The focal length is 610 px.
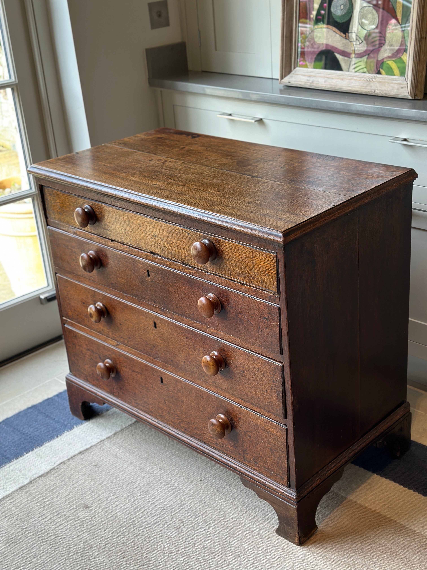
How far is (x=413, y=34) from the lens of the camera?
1.75 meters

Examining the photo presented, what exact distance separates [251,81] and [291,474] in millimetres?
1454

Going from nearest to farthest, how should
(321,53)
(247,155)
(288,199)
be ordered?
(288,199) → (247,155) → (321,53)

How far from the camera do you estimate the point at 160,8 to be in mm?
2412

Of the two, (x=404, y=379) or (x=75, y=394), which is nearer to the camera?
(x=404, y=379)

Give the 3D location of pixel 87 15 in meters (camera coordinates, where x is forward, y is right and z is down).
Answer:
(2.19, -0.46, -0.97)

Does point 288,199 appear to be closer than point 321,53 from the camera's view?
Yes

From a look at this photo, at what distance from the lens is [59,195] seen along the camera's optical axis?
1755 mm

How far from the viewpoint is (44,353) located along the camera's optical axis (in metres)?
2.52

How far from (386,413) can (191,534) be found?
0.63m

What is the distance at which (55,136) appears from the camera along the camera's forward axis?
238 centimetres

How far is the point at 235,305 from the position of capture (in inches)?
55.1

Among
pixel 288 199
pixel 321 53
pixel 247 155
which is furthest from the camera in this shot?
pixel 321 53

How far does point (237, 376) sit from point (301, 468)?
10.7 inches

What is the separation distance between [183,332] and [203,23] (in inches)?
57.5

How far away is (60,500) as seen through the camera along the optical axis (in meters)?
1.76

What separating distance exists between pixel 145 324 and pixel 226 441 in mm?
384

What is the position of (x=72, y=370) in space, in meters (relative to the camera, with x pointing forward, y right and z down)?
(2.05, -0.48, 0.29)

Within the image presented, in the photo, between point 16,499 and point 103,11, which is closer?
point 16,499

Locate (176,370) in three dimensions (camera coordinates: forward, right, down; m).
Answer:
(1.65, -0.10, 0.23)

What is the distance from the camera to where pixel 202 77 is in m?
2.39

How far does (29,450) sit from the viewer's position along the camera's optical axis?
6.47 ft

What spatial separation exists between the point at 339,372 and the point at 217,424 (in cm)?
34
